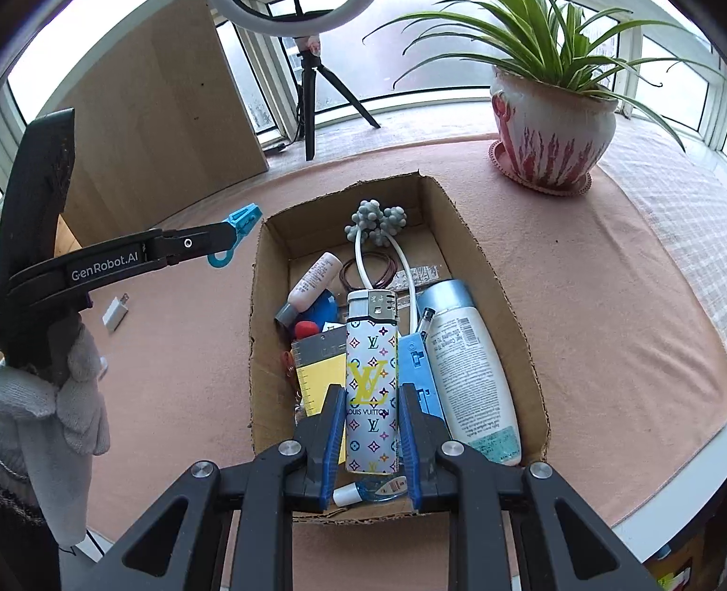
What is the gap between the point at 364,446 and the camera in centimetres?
10.6

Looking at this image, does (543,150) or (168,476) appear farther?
(543,150)

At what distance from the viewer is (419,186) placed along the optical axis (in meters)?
0.263

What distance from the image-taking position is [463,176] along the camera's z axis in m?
0.341

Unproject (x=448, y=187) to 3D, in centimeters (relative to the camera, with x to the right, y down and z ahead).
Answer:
(10.3, -13.5, 33.4)

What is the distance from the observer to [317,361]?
0.202m

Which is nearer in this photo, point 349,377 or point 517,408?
point 349,377

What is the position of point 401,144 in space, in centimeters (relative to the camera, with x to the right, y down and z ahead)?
(5.8, -23.6, 40.8)

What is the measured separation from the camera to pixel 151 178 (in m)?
0.422

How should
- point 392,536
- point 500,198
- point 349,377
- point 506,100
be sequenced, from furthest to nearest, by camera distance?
point 500,198, point 506,100, point 392,536, point 349,377

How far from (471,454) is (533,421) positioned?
97 mm

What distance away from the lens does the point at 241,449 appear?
210 mm

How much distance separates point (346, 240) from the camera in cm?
30.1

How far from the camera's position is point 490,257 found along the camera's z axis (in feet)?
0.867

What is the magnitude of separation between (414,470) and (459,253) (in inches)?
7.45

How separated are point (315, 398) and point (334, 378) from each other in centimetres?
1.9

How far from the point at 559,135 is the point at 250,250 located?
0.381 metres

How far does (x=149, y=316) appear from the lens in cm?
33.5

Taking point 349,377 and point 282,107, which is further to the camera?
point 282,107

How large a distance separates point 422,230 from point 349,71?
437 mm

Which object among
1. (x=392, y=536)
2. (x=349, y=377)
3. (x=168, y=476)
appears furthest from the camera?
(x=168, y=476)

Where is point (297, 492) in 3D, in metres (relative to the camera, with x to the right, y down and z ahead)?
(-0.018, 0.050, 0.062)

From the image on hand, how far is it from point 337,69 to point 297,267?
45.7cm
